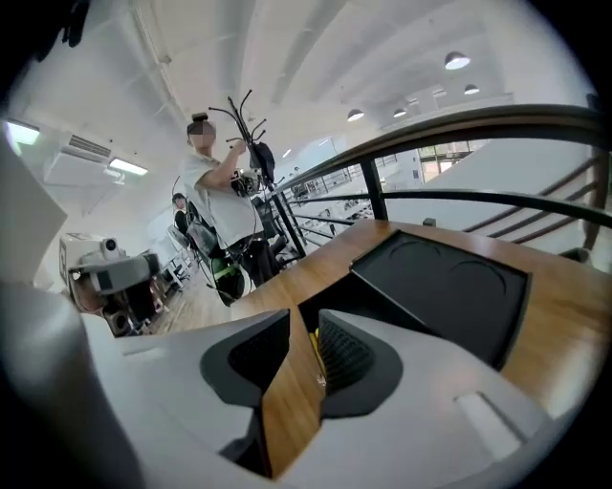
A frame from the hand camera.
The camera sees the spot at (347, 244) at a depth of 462 millimetres.
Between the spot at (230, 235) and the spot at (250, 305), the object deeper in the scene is the spot at (230, 235).
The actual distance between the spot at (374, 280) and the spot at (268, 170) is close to 902 millimetres.
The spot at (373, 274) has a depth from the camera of 218 millimetres.
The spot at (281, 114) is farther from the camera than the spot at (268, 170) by 2359 millimetres.
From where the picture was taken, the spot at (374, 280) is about 208 millimetres away.
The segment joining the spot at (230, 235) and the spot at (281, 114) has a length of 4318 millimetres.
